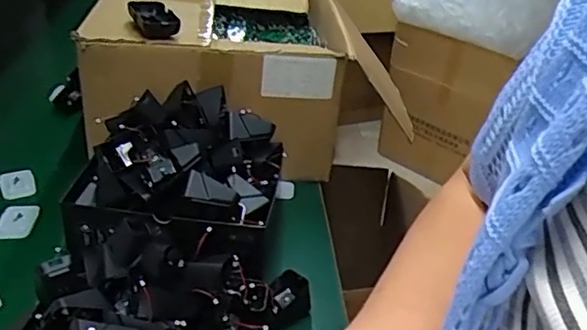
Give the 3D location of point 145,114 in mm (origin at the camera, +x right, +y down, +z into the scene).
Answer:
(-183, -63, 727)

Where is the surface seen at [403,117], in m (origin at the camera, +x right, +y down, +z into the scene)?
(0.170, -0.074, 0.905)

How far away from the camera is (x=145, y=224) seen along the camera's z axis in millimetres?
635

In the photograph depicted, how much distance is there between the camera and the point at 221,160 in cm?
73.6

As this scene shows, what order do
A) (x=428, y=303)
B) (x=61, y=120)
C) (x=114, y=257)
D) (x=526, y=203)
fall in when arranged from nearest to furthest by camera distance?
(x=526, y=203), (x=428, y=303), (x=114, y=257), (x=61, y=120)

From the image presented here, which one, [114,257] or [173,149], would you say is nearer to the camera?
[114,257]

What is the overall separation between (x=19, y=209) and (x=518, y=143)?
0.731 m

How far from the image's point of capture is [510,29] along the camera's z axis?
6.689 feet

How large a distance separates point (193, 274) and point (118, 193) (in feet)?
0.512

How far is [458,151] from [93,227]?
74.10 inches

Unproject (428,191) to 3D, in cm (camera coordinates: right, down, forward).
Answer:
(56.3, 11.2, 244.9)

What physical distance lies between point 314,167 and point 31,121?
532 mm

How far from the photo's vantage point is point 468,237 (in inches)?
12.13

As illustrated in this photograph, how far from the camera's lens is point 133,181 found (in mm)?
677

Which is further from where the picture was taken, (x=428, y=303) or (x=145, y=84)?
(x=145, y=84)

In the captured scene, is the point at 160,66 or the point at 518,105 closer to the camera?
the point at 518,105

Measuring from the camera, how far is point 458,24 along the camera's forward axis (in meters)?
2.037

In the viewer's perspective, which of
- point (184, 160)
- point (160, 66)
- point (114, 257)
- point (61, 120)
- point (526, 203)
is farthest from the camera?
point (61, 120)

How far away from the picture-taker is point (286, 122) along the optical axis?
0.843 meters

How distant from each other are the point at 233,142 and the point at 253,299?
0.205 meters

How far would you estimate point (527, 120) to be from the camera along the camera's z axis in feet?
0.765

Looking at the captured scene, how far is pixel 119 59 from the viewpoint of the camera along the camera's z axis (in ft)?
2.555

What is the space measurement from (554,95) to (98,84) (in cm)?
70.5
